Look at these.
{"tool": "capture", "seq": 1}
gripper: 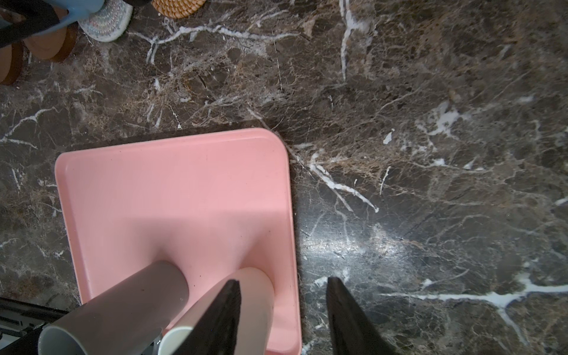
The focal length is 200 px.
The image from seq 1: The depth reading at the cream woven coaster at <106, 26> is 25.9 cm.
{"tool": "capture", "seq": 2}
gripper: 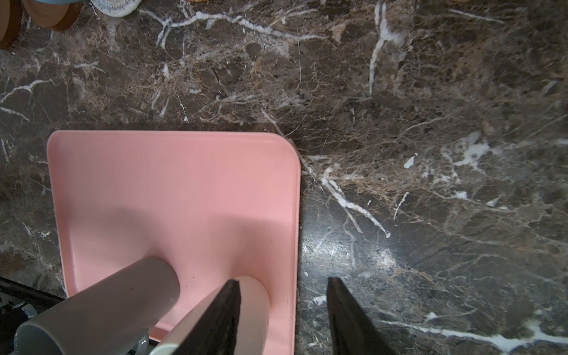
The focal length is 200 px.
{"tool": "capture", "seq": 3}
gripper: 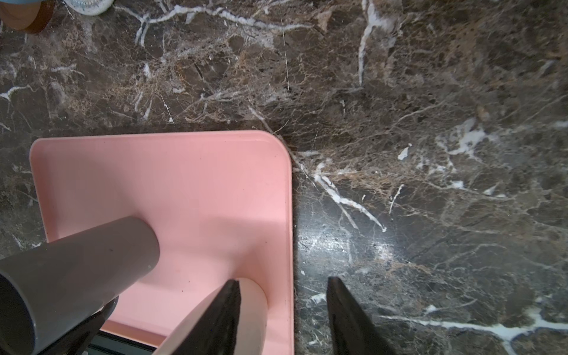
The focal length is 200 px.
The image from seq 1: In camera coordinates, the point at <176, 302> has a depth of 26.1 cm.
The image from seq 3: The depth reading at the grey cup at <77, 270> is 17.3 cm.
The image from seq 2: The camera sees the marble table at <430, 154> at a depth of 17.4 cm.
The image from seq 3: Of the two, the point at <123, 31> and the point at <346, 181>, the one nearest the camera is the point at <346, 181>.
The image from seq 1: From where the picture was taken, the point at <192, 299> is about 28.3 cm away.
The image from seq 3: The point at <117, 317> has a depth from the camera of 30.4 cm.
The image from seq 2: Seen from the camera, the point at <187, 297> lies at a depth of 26.9 cm.
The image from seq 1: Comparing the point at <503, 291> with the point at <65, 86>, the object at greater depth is the point at <65, 86>.
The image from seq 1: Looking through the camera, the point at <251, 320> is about 17.5 cm away.
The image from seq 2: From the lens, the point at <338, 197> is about 20.1 cm away.
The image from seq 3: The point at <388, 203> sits 18.2 cm from the camera.
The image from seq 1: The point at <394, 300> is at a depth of 20.9 cm.
